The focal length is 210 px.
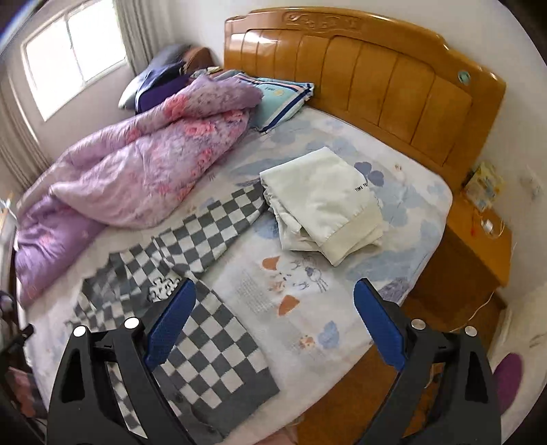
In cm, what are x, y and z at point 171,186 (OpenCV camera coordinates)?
(-35.2, -12.7, 66.3)

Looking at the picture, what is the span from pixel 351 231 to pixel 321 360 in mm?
340

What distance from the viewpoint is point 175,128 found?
71.4cm

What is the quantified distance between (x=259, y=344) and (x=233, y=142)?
2.344ft

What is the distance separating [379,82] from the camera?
0.673 m

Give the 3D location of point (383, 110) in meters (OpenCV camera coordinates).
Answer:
(0.480, -0.493, 0.742)

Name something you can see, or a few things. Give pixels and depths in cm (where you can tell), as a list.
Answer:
- light curtain [17,137]
- window [75,51]
- floor [345,394]
- white wall [523,113]
- bed [403,192]: 68.4 cm

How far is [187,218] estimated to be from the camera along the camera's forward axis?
675 mm

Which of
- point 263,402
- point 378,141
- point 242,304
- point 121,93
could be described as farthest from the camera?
point 121,93

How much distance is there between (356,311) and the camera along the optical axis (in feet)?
1.596

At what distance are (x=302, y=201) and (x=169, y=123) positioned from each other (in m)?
0.641

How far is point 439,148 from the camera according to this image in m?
0.628

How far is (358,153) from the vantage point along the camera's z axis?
80.2 cm

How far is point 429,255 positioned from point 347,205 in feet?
1.168

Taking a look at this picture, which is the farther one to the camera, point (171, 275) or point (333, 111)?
point (333, 111)

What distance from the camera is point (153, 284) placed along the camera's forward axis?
539 mm

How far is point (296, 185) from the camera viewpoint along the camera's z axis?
0.586 m

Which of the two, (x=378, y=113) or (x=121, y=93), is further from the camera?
(x=121, y=93)
